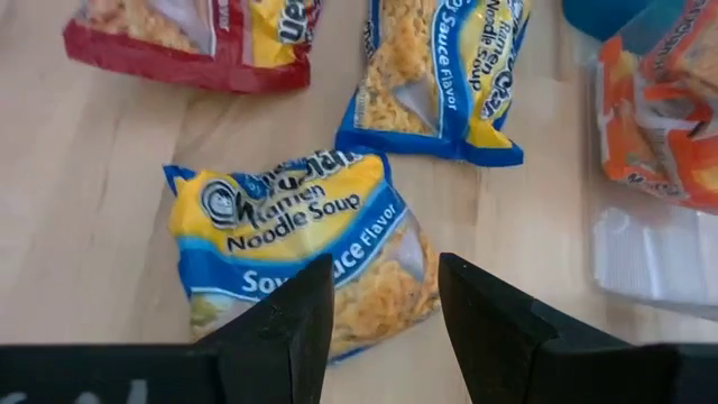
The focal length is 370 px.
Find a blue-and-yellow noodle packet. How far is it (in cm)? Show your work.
Location: (255, 222)
Edge pixels: (179, 270), (429, 246)
Apparent size = √((429 − 179)² + (270 − 246)²) = 251 px
True size ≈ 11.4 cm
Depth = focal length × true size / apparent size = 370 × 11.4 / 251 = 16.8 cm
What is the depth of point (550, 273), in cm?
24.6
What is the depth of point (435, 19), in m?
0.212
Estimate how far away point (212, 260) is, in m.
0.143
